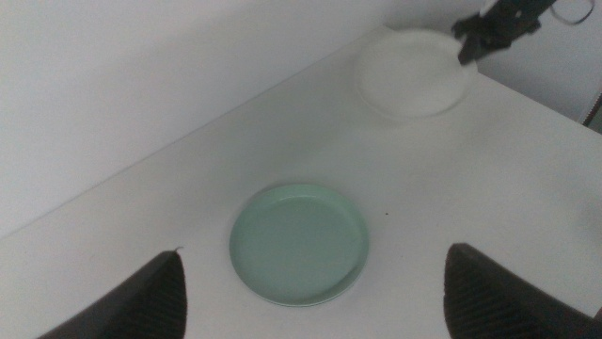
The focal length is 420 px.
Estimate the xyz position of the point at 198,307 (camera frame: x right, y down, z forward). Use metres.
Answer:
(-0.133, 0.169, 0.532)

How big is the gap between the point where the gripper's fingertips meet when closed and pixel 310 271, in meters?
0.444

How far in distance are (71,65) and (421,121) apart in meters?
0.516

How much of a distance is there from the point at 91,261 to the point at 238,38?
0.395 metres

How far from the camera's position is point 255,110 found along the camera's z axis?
755 millimetres

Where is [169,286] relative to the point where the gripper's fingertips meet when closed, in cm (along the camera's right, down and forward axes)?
(-3.7, 0.0, -1.4)

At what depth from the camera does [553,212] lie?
1.913ft

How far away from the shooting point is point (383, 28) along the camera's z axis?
2.908 feet

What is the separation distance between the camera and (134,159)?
688 millimetres

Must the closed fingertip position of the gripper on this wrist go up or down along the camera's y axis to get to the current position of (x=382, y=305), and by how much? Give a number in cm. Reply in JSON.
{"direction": "down", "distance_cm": 13.4}

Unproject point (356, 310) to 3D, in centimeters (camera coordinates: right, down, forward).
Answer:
(6.2, 16.8, 51.6)

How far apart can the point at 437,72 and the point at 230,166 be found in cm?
40.5

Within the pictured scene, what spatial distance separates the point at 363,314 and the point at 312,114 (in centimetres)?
35.6

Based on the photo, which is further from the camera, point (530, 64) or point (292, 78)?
point (530, 64)

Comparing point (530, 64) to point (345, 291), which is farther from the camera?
point (530, 64)

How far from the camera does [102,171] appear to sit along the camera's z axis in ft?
2.173

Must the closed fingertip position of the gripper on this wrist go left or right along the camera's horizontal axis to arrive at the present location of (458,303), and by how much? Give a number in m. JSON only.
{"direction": "right", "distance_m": 0.035}

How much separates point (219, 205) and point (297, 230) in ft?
0.414

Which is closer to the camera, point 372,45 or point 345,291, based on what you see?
point 345,291

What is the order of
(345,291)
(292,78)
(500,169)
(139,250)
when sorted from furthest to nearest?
1. (292,78)
2. (500,169)
3. (139,250)
4. (345,291)

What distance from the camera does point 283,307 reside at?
52.6 cm

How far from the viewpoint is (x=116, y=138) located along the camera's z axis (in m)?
0.643

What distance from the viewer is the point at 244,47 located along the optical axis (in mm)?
699

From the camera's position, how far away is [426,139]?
68.2 cm

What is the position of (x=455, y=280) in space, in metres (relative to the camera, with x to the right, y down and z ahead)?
(0.039, 0.028, 0.110)

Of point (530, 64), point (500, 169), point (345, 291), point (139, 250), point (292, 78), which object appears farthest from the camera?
point (530, 64)

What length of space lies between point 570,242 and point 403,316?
0.245 metres
